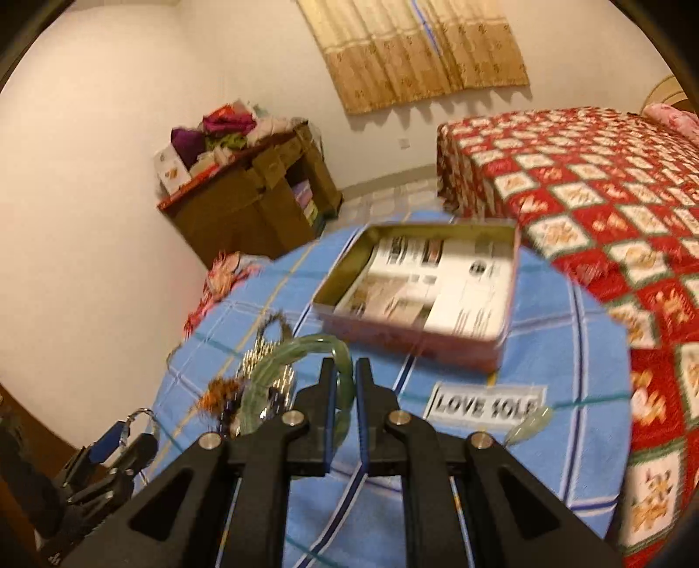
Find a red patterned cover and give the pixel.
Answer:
(612, 183)

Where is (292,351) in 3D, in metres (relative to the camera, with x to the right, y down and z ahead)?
(-0.026, 0.028, 0.138)

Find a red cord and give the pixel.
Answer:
(216, 395)

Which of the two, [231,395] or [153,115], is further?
[153,115]

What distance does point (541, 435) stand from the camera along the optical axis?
0.133 m

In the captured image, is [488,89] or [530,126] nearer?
[530,126]

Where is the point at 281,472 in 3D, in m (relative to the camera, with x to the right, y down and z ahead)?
(-0.014, 0.041, 0.053)

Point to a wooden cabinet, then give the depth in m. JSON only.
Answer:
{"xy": [249, 209], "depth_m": 1.161}

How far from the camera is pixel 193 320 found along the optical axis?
121.6cm

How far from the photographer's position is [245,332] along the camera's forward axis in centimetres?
37.5

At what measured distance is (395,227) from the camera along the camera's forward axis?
1.112 ft

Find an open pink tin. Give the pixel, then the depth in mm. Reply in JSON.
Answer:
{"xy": [437, 332], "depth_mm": 195}

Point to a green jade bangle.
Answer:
(284, 361)

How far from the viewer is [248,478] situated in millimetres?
49

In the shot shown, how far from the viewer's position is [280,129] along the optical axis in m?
1.337

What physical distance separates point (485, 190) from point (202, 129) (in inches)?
62.38

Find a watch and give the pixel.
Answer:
(251, 359)

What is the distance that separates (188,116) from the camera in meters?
1.322

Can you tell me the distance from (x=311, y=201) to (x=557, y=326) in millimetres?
1897

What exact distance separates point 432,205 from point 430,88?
0.929 meters

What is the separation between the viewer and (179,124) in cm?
126.3

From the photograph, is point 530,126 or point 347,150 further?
point 347,150

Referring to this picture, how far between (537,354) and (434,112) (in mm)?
2134
